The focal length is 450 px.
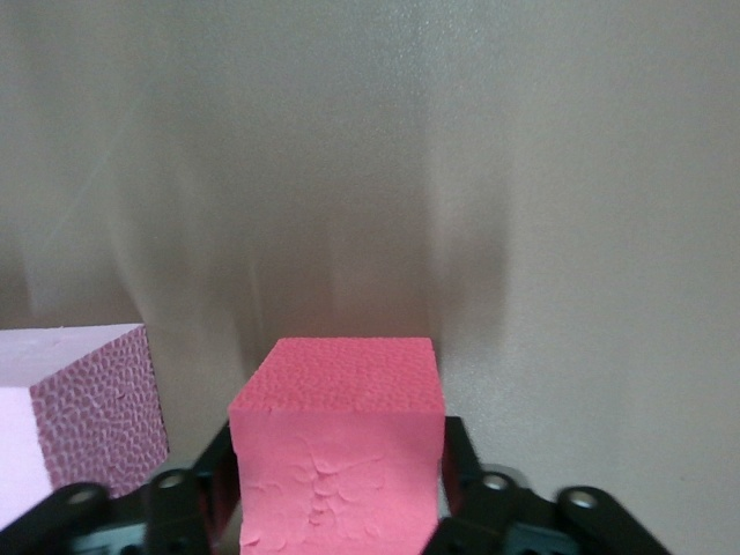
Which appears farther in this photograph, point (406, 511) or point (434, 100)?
point (434, 100)

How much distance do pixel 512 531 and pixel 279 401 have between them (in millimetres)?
66

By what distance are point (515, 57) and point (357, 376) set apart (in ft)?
0.40

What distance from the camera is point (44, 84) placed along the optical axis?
163 millimetres

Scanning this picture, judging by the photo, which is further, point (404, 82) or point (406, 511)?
point (404, 82)

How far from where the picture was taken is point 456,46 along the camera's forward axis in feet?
0.51

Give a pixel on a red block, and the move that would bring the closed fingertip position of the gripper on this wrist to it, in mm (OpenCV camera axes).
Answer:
(338,445), offset (1, -18, -43)

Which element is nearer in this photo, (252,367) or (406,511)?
(406,511)

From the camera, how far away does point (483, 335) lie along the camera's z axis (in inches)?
6.86

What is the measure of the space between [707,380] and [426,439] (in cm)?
12.7

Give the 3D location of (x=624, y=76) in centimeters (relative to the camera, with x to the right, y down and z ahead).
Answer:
(8.7, -7.1, 15.3)

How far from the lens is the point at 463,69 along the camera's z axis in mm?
155

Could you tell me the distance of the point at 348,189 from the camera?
0.543 feet

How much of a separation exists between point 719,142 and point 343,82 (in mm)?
134

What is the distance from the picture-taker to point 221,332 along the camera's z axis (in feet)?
0.59

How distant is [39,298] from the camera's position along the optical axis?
0.18 m

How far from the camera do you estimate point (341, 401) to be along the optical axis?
0.12 meters

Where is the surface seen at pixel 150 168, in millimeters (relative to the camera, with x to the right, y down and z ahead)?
(-84, -43, 167)
